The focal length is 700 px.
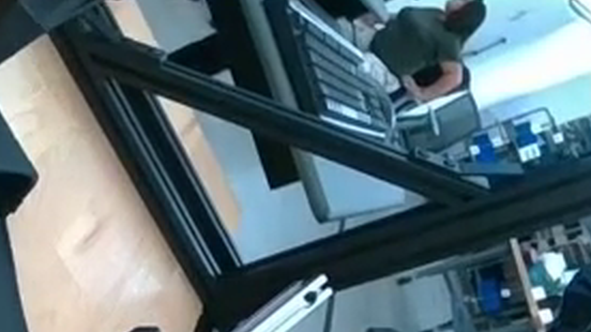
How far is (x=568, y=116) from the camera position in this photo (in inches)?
176.60

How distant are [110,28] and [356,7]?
73.1 cm

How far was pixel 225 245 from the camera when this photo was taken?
61.2 centimetres

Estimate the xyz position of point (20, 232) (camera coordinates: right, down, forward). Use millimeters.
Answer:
(-161, 38, 386)

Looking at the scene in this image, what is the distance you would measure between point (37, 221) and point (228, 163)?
328mm

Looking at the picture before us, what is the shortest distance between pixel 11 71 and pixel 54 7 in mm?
145

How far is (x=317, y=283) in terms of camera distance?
1.815 feet

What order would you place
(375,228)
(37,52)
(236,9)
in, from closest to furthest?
1. (37,52)
2. (375,228)
3. (236,9)

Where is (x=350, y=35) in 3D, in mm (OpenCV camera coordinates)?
(86, -217, 1222)

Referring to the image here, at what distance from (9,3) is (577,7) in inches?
177.92

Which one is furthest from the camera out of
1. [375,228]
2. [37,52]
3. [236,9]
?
[236,9]

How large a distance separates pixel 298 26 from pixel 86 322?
1.679ft

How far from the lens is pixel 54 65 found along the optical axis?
489 mm

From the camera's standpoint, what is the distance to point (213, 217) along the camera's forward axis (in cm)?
60.8

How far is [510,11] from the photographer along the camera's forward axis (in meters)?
4.468

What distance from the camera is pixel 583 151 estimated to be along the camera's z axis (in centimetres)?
51.6

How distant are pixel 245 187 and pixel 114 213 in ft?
0.837

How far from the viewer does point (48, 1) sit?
1.018 feet

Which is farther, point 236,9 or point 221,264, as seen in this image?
point 236,9

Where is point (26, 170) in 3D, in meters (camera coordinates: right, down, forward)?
(-0.127, 0.002, 0.316)

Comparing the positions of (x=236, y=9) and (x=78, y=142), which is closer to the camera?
(x=78, y=142)

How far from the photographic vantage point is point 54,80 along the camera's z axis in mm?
482
